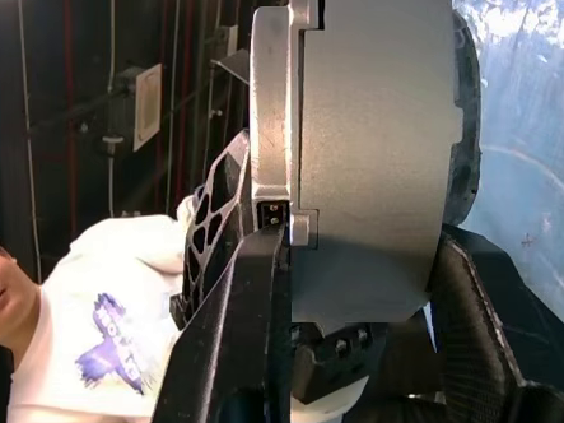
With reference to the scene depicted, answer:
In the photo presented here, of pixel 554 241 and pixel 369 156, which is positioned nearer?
pixel 369 156

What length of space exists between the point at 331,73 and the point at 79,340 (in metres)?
0.906

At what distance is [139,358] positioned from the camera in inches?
34.23

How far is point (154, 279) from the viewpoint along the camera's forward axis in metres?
0.902

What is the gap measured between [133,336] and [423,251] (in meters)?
0.862

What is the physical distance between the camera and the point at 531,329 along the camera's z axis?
6.5 cm

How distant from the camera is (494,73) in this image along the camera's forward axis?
0.300 meters

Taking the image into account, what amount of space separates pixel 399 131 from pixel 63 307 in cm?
92.4

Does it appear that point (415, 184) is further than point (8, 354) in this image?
No

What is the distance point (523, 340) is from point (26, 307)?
953mm

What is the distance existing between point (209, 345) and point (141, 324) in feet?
2.830

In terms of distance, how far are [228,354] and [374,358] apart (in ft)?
0.396

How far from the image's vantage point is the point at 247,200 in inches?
4.77

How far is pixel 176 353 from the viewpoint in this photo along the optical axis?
0.068 meters

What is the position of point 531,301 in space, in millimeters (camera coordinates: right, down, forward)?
(35, 13, 69)

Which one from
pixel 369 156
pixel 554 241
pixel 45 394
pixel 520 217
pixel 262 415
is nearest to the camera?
pixel 262 415

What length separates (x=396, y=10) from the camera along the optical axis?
0.084 metres

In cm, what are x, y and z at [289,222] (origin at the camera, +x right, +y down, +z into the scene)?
(0.1, 0.2, 9.1)

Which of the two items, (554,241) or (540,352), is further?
(554,241)

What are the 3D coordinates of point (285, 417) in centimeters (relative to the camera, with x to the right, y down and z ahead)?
(0.1, 2.8, 7.0)

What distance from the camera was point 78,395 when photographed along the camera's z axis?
0.866 metres

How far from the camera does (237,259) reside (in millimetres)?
80

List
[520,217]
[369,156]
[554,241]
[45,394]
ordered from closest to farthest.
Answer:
1. [369,156]
2. [554,241]
3. [520,217]
4. [45,394]
